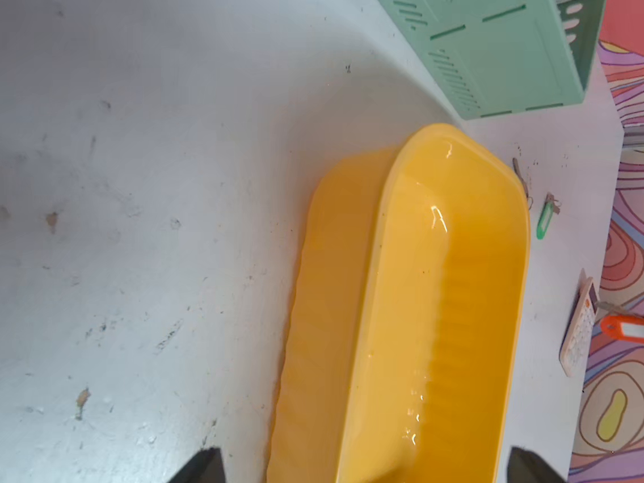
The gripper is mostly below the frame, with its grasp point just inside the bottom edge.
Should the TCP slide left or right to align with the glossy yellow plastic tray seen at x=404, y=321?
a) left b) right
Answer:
b)
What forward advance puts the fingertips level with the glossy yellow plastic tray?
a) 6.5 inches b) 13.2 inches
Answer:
a)
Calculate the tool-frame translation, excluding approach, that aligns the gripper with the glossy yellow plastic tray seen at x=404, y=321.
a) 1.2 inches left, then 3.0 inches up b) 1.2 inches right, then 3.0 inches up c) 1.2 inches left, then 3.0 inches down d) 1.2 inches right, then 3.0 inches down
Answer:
d)
